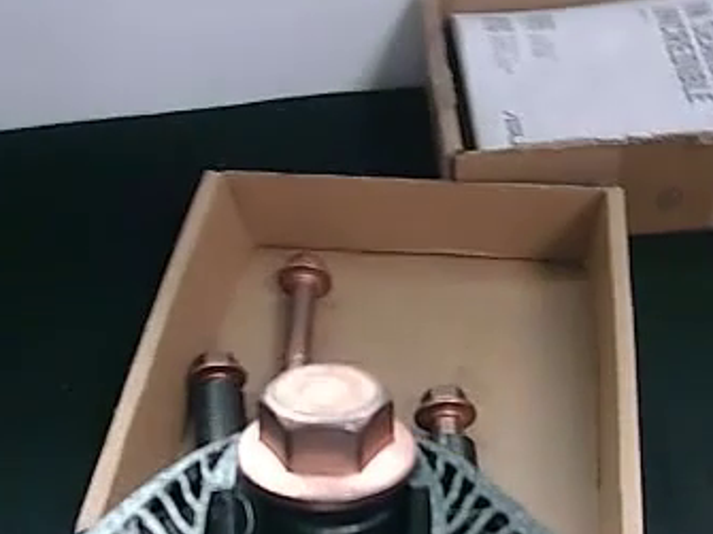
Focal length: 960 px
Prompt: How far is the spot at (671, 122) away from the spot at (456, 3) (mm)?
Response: 112 millimetres

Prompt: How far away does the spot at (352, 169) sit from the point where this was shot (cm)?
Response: 43.1 centimetres

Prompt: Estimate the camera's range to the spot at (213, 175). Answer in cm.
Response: 36.0 centimetres

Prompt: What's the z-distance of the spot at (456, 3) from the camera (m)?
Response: 0.419 metres

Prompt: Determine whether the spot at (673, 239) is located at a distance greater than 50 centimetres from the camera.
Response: no

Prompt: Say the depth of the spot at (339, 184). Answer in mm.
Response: 363 millimetres

